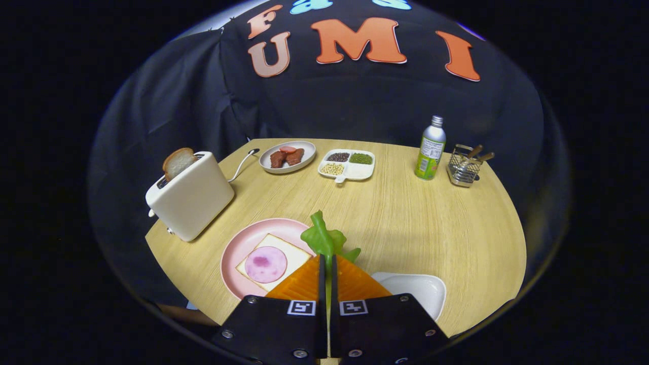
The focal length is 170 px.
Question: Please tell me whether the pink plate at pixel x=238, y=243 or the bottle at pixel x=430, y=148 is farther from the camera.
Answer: the bottle

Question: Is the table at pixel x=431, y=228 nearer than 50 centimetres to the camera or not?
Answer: yes

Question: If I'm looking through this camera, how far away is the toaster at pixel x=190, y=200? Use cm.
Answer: 28.5 centimetres

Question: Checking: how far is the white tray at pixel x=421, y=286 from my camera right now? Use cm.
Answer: 19.2 centimetres

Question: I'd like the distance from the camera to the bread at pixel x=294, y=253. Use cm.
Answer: 25.5 centimetres

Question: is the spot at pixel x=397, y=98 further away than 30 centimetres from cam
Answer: yes

